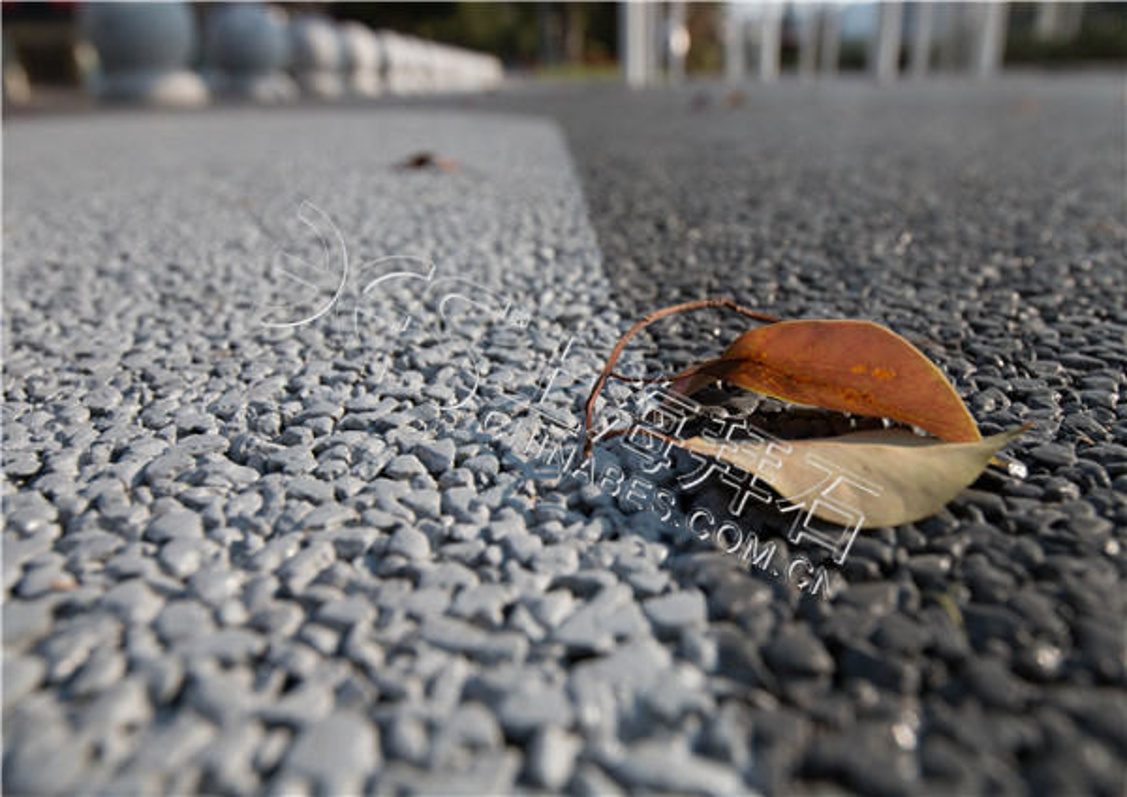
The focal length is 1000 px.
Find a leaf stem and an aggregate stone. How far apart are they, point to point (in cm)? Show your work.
Leaf stem: pixel (643, 326), depth ≈ 15.3 cm
Aggregate stone: pixel (602, 623), depth ≈ 12.3 cm
Offset across the image ≈ 3.9 cm
Depth offset = 15.3 - 12.3 = 3.0 cm
Total distance = √(offset across the image² + depth offset²) = √(3.9² + 3.0²) = 4.9 cm
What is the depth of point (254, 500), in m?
0.147
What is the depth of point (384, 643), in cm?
12.1
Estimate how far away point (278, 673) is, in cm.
11.7
